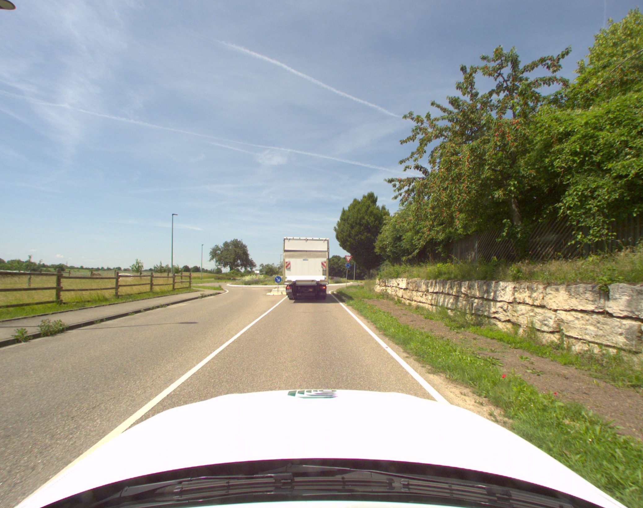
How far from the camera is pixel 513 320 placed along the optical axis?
7.42m

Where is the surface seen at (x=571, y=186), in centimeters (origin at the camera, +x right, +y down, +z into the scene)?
(557, -147, 714)

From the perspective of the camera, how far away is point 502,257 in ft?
37.5

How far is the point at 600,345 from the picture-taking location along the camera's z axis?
17.2 feet

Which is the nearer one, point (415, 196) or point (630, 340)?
point (630, 340)

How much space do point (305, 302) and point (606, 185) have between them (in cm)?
1312

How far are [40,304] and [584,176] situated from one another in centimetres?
1645

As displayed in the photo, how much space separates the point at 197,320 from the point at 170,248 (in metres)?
26.5

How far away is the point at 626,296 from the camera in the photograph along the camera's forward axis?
4.98m

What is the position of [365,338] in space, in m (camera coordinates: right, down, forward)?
(1.03, 2.03, 7.21)

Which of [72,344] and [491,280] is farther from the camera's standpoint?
[491,280]

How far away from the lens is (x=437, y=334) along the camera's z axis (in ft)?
26.3

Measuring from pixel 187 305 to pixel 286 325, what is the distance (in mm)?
8358

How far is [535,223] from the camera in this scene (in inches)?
331

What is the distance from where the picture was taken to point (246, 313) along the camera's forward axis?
12.1 meters

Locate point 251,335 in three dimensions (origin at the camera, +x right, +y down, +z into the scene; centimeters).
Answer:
(-181, 204, 741)

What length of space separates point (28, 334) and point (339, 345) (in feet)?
23.5

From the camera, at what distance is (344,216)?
1352 inches

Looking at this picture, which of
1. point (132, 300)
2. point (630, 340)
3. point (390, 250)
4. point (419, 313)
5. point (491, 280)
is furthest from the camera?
point (390, 250)

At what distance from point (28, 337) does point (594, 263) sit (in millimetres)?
12215

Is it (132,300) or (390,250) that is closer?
(132,300)

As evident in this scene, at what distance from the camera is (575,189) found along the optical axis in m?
7.08

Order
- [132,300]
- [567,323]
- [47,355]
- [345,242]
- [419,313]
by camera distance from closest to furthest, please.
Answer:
[47,355]
[567,323]
[419,313]
[132,300]
[345,242]
